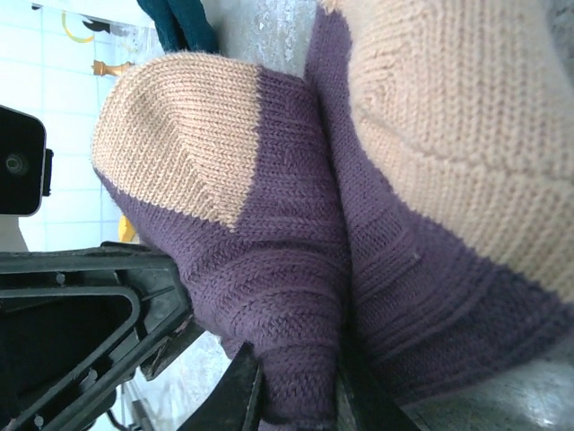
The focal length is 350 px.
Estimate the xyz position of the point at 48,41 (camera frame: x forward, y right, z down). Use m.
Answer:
(0.686, -0.478, -0.344)

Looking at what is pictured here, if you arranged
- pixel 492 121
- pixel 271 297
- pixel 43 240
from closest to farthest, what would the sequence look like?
pixel 492 121, pixel 271 297, pixel 43 240

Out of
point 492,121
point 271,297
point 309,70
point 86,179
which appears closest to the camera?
point 492,121

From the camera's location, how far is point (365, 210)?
82mm

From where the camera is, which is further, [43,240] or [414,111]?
[43,240]

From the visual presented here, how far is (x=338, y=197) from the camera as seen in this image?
9.0 cm

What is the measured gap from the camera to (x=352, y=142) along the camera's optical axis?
8.6 cm

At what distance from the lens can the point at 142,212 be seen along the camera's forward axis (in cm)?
9.0

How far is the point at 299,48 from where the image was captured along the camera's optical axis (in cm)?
12.4

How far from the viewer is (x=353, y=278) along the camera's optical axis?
87 millimetres

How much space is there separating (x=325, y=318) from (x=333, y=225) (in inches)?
0.88

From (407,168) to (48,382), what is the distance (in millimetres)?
118

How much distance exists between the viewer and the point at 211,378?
224 millimetres

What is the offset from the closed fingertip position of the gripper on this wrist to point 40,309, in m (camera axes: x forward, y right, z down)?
(0.019, -0.084, -0.004)

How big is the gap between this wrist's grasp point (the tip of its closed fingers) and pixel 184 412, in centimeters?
25.0

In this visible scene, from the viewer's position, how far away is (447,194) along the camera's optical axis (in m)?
0.06

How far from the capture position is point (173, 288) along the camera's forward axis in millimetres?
92

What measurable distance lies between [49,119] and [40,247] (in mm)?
245

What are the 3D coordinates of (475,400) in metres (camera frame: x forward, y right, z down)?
(0.073, 0.039, 0.039)

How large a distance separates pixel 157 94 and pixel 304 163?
0.125 ft

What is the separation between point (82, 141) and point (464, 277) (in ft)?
2.60

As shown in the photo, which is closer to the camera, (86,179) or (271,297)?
(271,297)

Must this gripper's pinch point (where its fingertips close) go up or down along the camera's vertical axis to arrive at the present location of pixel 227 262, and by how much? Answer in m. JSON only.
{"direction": "up", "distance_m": 0.024}

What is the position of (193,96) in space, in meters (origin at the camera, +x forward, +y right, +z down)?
(0.082, -0.023, -0.028)

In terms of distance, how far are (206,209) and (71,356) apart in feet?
0.24

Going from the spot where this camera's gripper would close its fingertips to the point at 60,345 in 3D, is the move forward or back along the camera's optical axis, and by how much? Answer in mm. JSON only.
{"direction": "forward", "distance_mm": 18}

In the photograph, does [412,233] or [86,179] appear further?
[86,179]
